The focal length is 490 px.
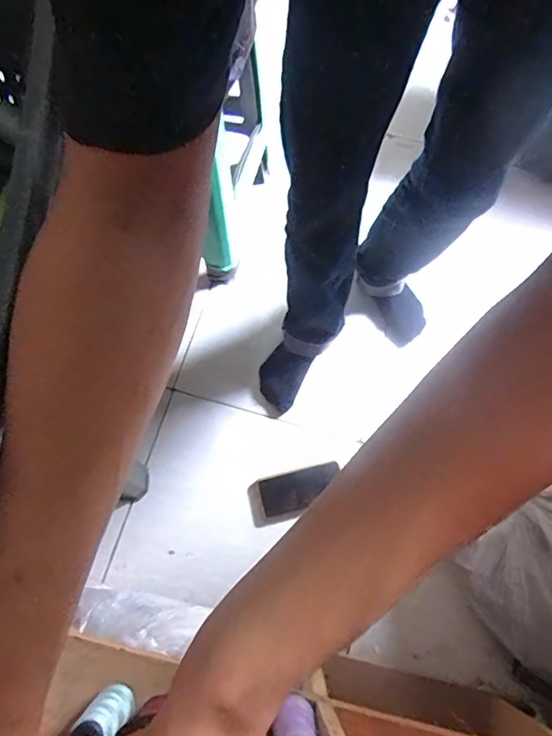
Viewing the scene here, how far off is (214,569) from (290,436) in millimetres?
290

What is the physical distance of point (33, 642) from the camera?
20.8 cm

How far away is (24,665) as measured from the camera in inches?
8.06

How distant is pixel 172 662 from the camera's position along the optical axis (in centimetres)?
57.0

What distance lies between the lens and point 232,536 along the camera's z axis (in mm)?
917

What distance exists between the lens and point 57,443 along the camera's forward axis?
232 millimetres

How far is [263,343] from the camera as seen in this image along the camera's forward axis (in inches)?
40.71

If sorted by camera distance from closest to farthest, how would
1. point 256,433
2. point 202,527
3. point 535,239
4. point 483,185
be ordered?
point 483,185 → point 202,527 → point 256,433 → point 535,239

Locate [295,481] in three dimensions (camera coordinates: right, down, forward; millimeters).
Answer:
(40, 227, 983)

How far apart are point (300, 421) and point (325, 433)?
5.9 centimetres

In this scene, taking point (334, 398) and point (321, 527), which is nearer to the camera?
point (321, 527)

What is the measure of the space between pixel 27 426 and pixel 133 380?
53 millimetres

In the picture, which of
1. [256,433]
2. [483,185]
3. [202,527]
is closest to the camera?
[483,185]

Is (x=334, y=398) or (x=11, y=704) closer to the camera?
(x=11, y=704)

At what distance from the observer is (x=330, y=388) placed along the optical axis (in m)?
1.041

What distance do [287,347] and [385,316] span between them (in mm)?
220

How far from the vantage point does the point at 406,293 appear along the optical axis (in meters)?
1.049

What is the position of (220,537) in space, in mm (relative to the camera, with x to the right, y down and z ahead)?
(-102, 314, 911)

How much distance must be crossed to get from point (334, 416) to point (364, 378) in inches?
4.37

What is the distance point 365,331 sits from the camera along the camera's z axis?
1.081m

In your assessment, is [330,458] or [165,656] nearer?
[165,656]

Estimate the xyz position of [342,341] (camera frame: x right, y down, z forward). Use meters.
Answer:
(0.145, -0.058, 1.061)

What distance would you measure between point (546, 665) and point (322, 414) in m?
0.555
